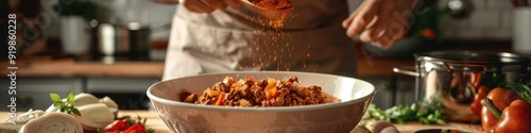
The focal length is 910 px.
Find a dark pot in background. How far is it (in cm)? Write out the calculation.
Position in the image: (124, 42)
Edge pixels: (93, 46), (170, 26)
Size in pixels = sqrt((170 - 93)^2 + (46 - 26)^2) = 80 px
Physical size: about 20.9 cm
Distance = focal length * physical size / size in pixels = 910 * 20.9 / 80 = 237.7 cm
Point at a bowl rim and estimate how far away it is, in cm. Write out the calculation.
Position in the image: (269, 107)
Edge pixels: (148, 95), (375, 93)
Size in pixels = sqrt((375 - 148)^2 + (95 - 93)^2) = 227 px
Physical size: about 27.4 cm
Distance = focal length * physical size / size in pixels = 910 * 27.4 / 227 = 109.8 cm
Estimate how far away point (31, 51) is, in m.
2.44
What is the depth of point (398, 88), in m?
2.29
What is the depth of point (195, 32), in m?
1.65
